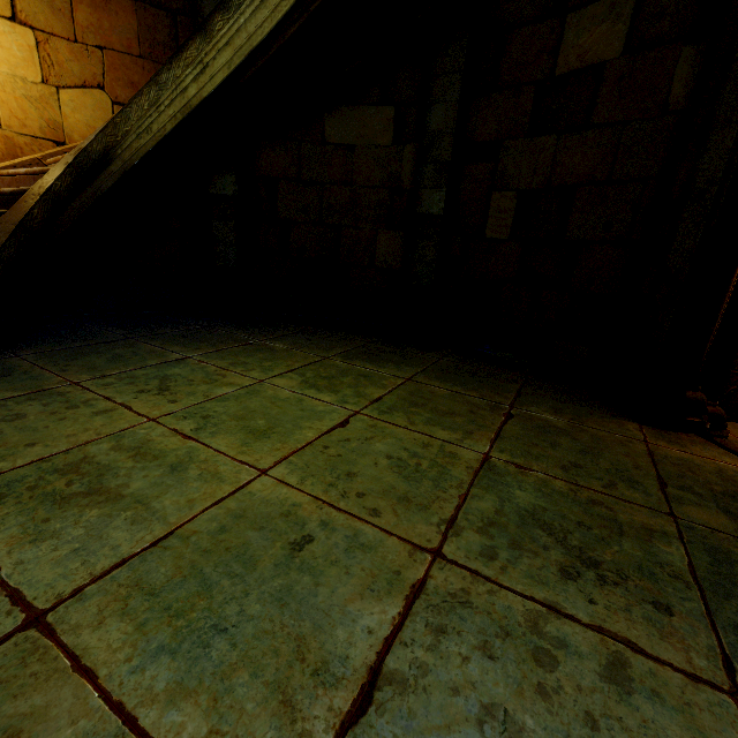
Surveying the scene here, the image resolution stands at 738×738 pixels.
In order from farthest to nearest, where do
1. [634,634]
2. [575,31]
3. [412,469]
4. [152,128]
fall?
[575,31]
[152,128]
[412,469]
[634,634]

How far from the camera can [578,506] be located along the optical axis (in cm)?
224

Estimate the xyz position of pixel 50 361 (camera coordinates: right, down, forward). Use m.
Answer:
(-3.19, -0.07, 3.69)

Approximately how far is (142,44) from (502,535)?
7273mm

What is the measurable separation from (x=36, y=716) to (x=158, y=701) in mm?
326

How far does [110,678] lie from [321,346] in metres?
4.17

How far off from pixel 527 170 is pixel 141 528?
5.68 meters

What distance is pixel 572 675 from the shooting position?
4.31ft

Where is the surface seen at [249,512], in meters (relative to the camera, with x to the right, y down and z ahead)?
(-0.63, 0.75, 1.94)

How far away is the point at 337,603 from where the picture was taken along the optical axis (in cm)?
149

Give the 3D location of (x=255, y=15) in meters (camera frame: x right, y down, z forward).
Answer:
(-1.07, -3.31, 3.46)

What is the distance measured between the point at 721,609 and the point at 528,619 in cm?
92

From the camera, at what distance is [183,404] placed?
3062mm

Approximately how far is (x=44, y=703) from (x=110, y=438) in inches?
65.5

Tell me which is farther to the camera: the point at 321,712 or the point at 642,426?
the point at 642,426

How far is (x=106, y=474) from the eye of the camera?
2.12 metres

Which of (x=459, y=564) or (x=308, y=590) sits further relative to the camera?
(x=459, y=564)

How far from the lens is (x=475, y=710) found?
118 centimetres

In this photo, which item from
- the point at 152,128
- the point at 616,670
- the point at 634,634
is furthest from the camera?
the point at 152,128

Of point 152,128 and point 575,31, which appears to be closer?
point 152,128

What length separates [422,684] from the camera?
124cm

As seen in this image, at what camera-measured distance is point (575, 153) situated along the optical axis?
4473 millimetres

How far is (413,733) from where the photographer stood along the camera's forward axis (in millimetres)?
1111
